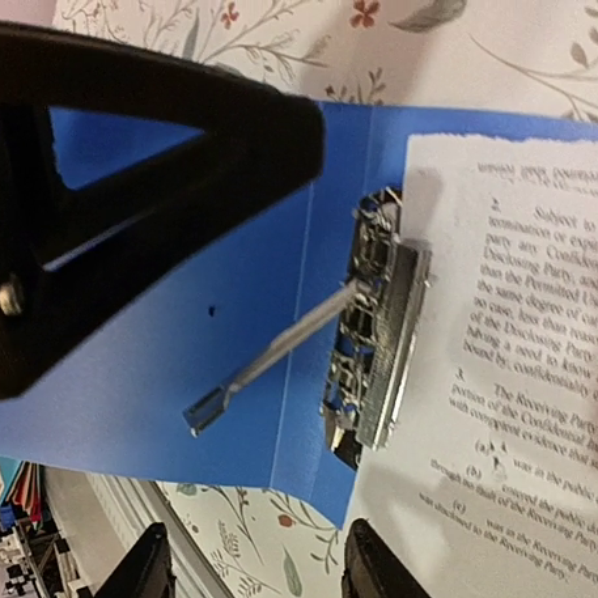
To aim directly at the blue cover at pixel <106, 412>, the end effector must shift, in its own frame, down.
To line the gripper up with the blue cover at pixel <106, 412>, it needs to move 60 mm to the left.
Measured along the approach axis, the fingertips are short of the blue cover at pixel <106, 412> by 77 mm.
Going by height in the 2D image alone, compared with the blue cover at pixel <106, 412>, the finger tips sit lower.
